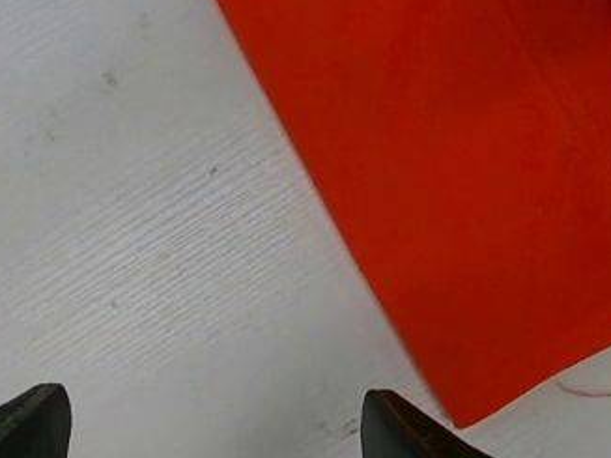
Query: quick check: pixel (514,298) or pixel (378,449) closer to cam?
Result: The closer one is pixel (378,449).
Query: Work out how far pixel (539,322) is from the camera's viewpoint. Round it.
Result: About 33 cm.
Query: What depth does the camera see pixel (503,451) at? Round it.
Result: Roughly 33 cm.
Query: what is distance of pixel (359,292) to the camera
Round it.
Result: About 33 cm from the camera.
Query: the depth at pixel (133,157)? Round it.
Result: Estimated at 33 cm.
